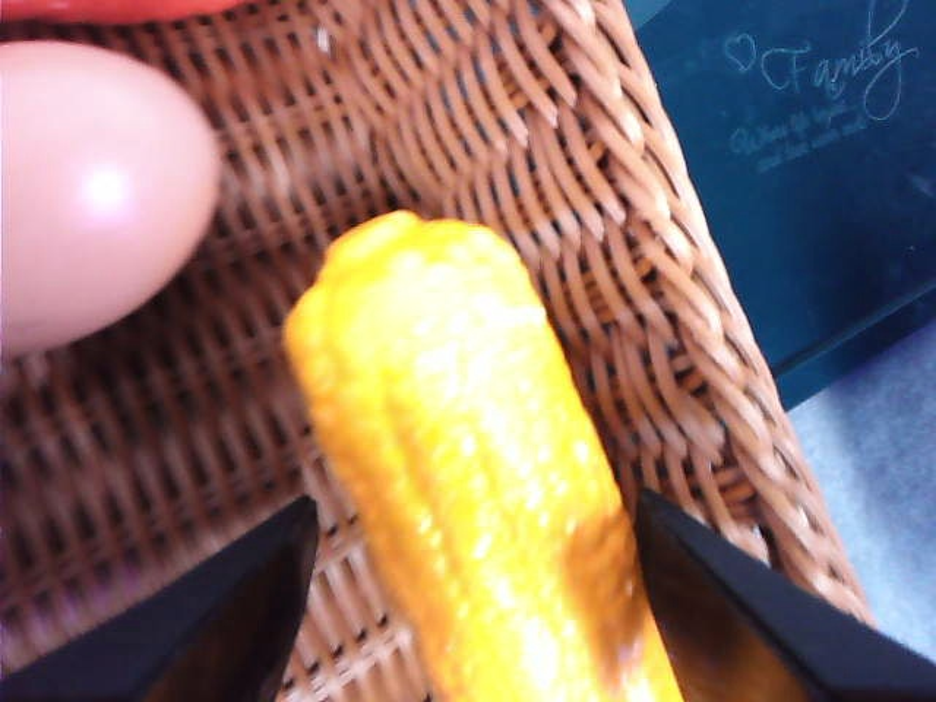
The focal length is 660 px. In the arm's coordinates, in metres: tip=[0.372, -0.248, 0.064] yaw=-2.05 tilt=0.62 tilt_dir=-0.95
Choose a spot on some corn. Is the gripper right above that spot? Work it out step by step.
Corn: pixel (468, 484)
Where the gripper would land: (484, 511)
Offset right in the picture ≈ -0.009 m
Offset up in the picture ≈ 0.005 m
Picture right, in the arm's axes = (cos(yaw), sin(yaw)) = (cos(-2.05), sin(-2.05)) = (-0.461, -0.887)
Picture up, in the arm's axes = (-sin(yaw), cos(yaw)) = (0.887, -0.461)
Move = offset right × picture right + offset up × picture up = -0.009 × (-0.461, -0.887) + 0.005 × (0.887, -0.461) = (0.009, 0.006) m
New position = tip + move = (0.372, -0.248) + (0.009, 0.006) = (0.381, -0.242) m
Distance to move = √(0.009² + 0.006²) = 0.011 m
Lined up (within 0.02 m)? 0.011 < 0.02, so yes
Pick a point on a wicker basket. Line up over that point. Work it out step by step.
Wicker basket: pixel (629, 293)
Where the gripper would land: (484, 511)
Offset right in the picture ≈ 0.023 m
Offset up in the picture ≈ 0.039 m
Picture right, in the arm's axes = (cos(yaw), sin(yaw)) = (cos(-2.05), sin(-2.05)) = (-0.461, -0.887)
Picture up, in the arm's axes = (-sin(yaw), cos(yaw)) = (0.887, -0.461)
Move = offset right × picture right + offset up × picture up = 0.023 × (-0.461, -0.887) + 0.039 × (0.887, -0.461) = (0.024, -0.038) m
New position = tip + move = (0.372, -0.248) + (0.024, -0.038) = (0.396, -0.286) m
Distance to move = √(0.024² + (-0.038)²) = 0.045 m
Lined up before moving (within 0.02 m)? 0.045 ≥ 0.02, so no
